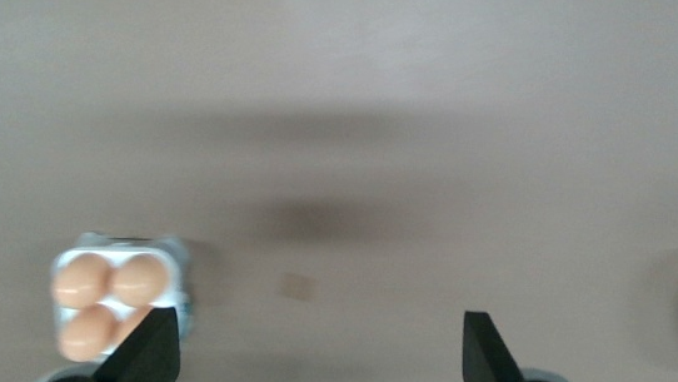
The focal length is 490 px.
how far till the fingertips are even with the egg seen at column 80, row 283
Measure in cm. Roughly is fine. Return JSON.
Answer:
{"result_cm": 21}
To center the gripper on the egg seen at column 80, row 283, go left or right? Return JSON.
Answer:
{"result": "left"}
